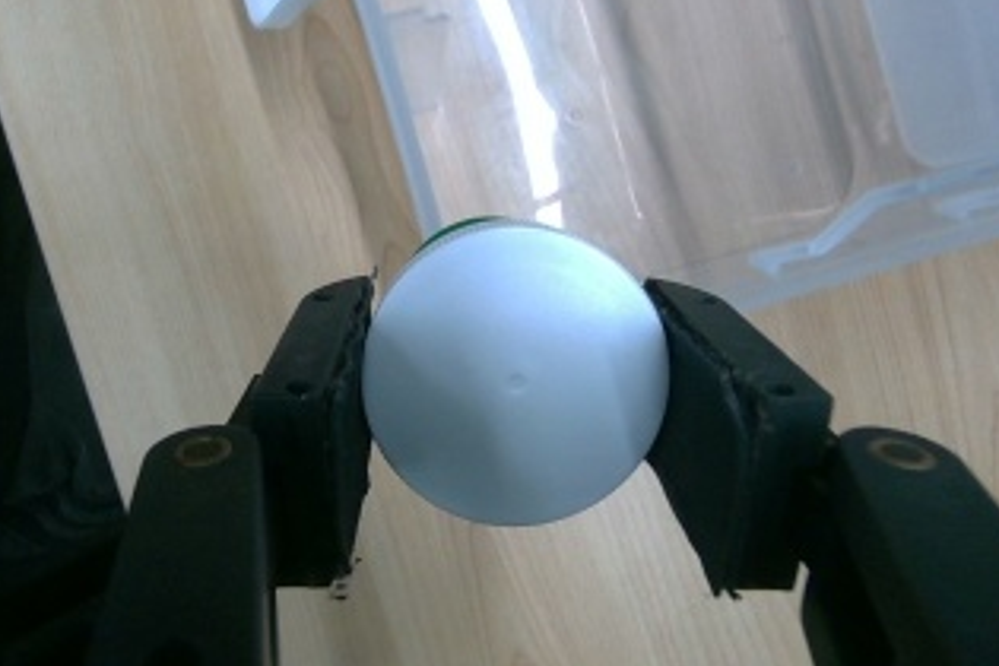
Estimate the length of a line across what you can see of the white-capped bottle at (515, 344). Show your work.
True span ≈ 3.9 cm
Edge pixels: (515, 223), (515, 524)
Apparent span = 524 - 223 = 301 px
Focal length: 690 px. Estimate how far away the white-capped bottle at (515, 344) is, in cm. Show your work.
Depth = focal length * true span / apparent span = 690 * 3.9 / 301 = 8.9 cm
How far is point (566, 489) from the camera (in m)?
0.089
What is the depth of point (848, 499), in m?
0.064
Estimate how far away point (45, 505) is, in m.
0.368
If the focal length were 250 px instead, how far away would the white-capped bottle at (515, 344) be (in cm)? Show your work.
Depth = focal length * true span / apparent span = 250 * 3.9 / 301 = 3.2 cm
